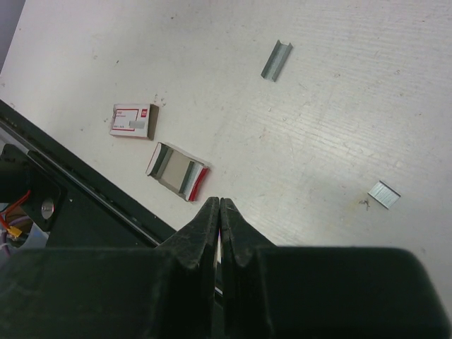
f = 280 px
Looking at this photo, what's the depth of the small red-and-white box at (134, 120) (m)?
~0.321m
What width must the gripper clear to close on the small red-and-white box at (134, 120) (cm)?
~4.0cm
